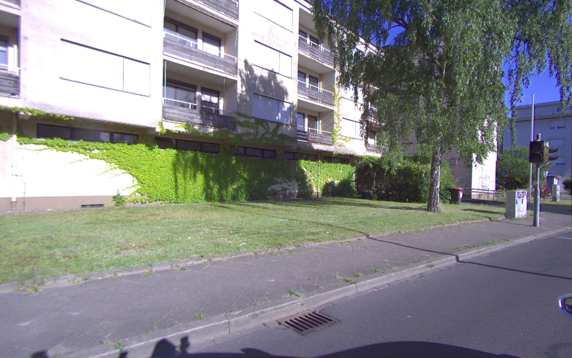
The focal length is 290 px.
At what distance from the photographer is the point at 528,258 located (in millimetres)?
6118

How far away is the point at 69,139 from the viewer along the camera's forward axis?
1155cm

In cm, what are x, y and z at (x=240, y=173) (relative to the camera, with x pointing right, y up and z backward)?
(-276, 45, -1712)

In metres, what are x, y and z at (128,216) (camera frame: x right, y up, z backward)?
(-5.04, -1.08, -9.24)

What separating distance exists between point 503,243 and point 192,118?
1261cm

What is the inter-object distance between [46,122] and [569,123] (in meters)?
63.7

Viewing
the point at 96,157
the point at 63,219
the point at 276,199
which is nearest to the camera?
the point at 63,219

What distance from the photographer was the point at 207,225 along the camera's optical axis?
7.61 metres

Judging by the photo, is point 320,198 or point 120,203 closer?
point 120,203

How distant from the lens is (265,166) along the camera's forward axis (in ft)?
60.6

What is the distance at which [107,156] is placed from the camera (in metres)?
12.4

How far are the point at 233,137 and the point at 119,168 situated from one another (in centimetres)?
542

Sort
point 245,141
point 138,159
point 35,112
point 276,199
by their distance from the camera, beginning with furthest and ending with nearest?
point 276,199
point 245,141
point 138,159
point 35,112

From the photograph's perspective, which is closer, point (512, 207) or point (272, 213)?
point (272, 213)

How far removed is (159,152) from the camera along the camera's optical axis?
13.9m

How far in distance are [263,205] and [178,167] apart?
4.78 meters

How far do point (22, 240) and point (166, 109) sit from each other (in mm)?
8469

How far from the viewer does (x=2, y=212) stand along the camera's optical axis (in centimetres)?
975

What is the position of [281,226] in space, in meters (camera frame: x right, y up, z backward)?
(-0.17, -1.17, -7.80)

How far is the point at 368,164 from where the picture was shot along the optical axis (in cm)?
1967

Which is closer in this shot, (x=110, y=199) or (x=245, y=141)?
(x=110, y=199)

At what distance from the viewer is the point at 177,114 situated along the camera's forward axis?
1323 cm

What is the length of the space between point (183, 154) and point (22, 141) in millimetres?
5956
